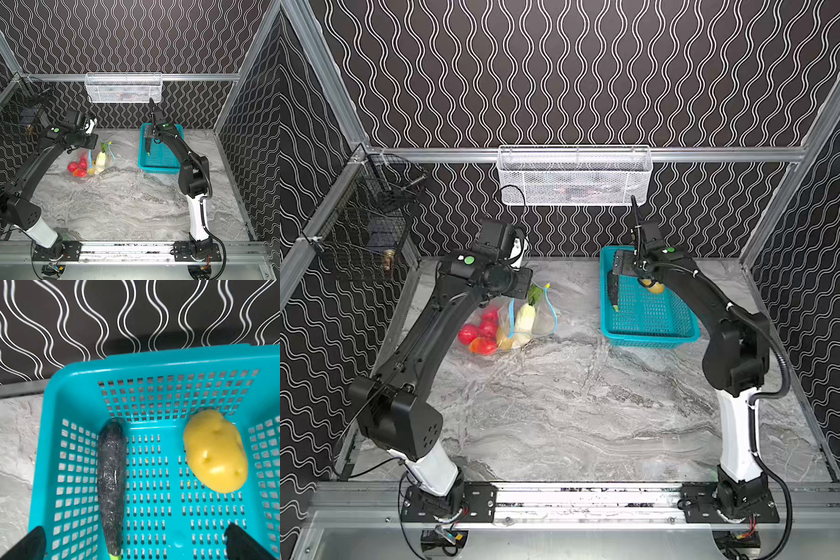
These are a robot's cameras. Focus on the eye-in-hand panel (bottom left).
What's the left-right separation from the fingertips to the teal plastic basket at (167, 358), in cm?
3.2 cm right
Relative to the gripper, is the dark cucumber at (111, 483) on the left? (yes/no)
yes
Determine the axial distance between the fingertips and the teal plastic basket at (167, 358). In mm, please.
128 mm
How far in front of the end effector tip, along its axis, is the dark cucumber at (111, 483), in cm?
11.1 cm
